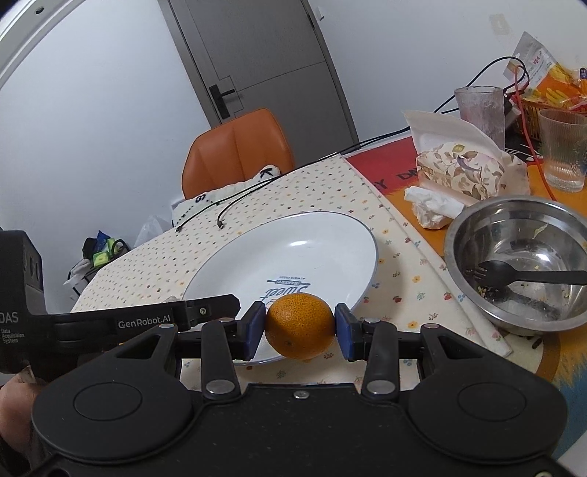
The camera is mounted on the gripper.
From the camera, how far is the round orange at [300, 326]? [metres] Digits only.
0.12
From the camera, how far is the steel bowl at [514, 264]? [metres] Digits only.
0.18
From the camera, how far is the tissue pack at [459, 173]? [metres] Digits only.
0.27
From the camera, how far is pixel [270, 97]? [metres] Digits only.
1.55
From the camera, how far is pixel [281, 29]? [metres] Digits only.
1.34
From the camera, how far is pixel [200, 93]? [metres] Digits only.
1.45
